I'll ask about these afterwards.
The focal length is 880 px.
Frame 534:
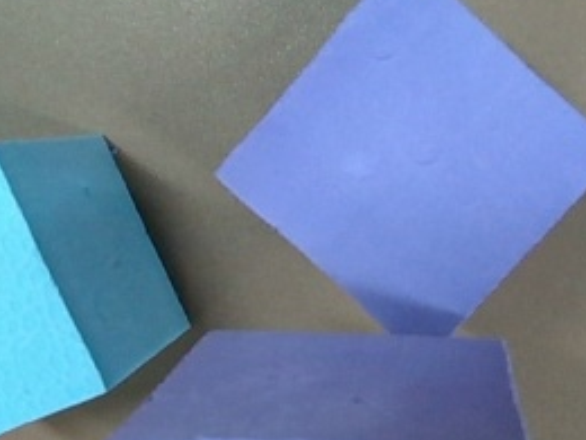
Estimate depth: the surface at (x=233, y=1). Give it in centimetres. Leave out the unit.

24.2

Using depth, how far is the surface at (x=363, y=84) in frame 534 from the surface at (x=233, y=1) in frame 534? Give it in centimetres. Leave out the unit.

7.7

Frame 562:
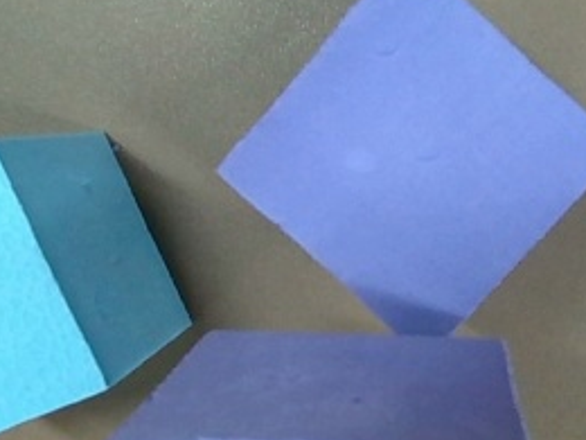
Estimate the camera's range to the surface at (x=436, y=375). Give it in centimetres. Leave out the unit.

14.3

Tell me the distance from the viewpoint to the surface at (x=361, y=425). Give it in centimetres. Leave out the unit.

12.3

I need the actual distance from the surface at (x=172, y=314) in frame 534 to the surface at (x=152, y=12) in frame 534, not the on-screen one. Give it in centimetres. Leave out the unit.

8.3

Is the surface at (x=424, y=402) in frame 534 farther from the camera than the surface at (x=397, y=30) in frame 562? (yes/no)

no

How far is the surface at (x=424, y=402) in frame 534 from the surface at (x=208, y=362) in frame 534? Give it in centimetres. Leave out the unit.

3.9

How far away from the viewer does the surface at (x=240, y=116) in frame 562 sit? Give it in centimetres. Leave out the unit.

24.5

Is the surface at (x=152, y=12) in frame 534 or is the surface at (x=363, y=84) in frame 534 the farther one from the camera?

surface at (x=152, y=12) in frame 534

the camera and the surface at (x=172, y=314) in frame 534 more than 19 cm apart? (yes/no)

yes

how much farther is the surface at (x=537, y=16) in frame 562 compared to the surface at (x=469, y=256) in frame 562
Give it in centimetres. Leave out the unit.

5.0

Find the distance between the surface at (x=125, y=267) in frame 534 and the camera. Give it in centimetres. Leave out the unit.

23.1

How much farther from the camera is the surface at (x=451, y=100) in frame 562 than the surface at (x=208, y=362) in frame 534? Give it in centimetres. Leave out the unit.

2.5

